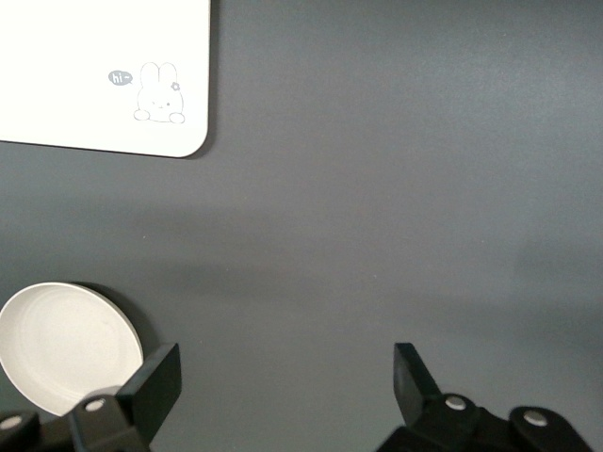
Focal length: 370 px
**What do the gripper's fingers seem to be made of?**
They seem to be made of black plastic or dark-coated metal, with silvery metal screws.

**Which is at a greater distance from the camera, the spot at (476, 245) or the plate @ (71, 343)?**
From the camera's viewpoint, the farther of the spot at (476, 245) and the plate @ (71, 343) is the plate @ (71, 343).

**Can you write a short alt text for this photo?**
A robot gripper's black fingers reach in over a grey surface with a round white dish and a white board bearing a bunny drawing.

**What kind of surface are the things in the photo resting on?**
They are resting on a smooth, plain grey surface.

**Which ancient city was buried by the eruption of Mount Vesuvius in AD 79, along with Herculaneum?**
Pompeii

